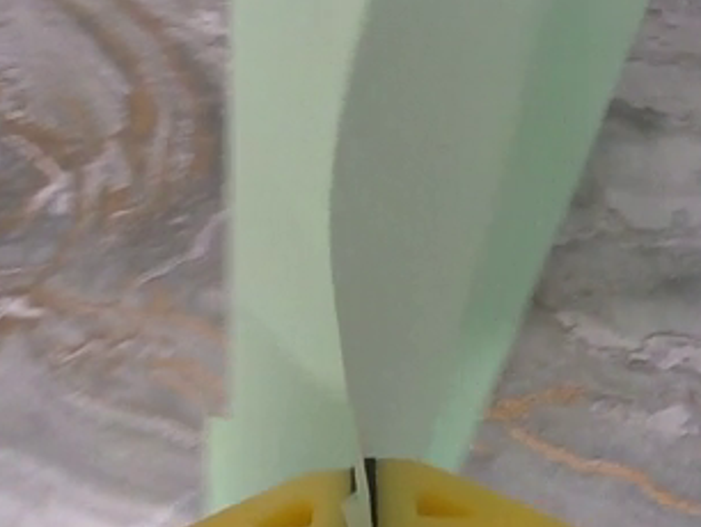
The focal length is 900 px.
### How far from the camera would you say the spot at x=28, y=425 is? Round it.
17 cm.

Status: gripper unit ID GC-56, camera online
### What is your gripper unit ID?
My gripper unit ID is GC-56.

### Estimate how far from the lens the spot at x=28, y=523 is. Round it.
17 cm.

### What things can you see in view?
I can see yellow gripper fingers, pale green paper-like sheets and a grey marbled surface with orange-brown veins.

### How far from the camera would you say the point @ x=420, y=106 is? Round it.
15 cm.

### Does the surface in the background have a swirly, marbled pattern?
Yes, it does

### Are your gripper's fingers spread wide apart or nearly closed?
Nearly closed

